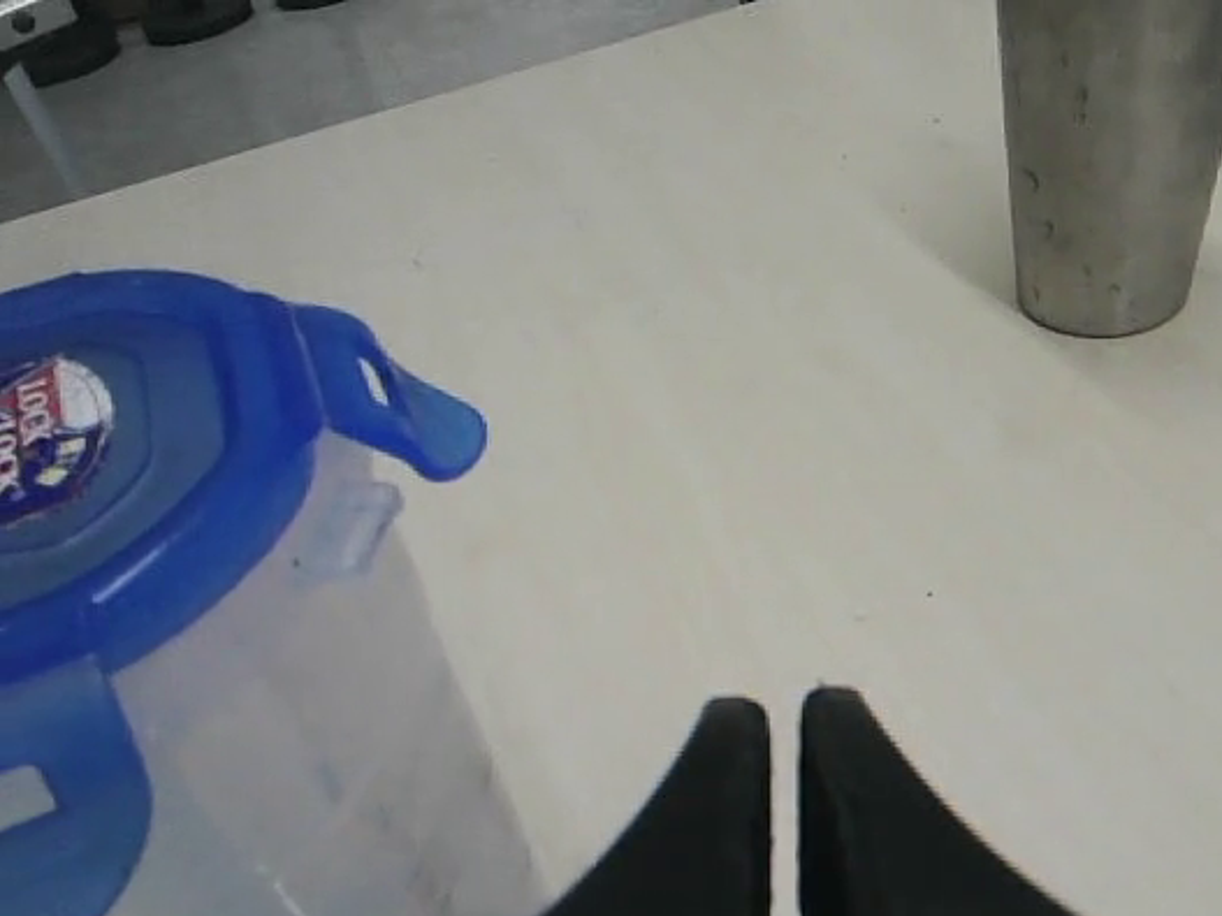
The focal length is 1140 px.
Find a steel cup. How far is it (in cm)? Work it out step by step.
Pixel: (1116, 154)
Edges: (1009, 169), (1218, 169)
Size in pixels = 1218 - 1009 = 209 px
Physical size ≈ 6.9 cm
Depth = focal length × physical size / size in pixels = 1140 × 6.9 / 209 = 37.6 cm
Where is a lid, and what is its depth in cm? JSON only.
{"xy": [140, 502], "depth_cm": 12.9}
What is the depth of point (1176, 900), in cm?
26.9
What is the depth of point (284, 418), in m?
0.137
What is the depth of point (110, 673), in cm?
12.1
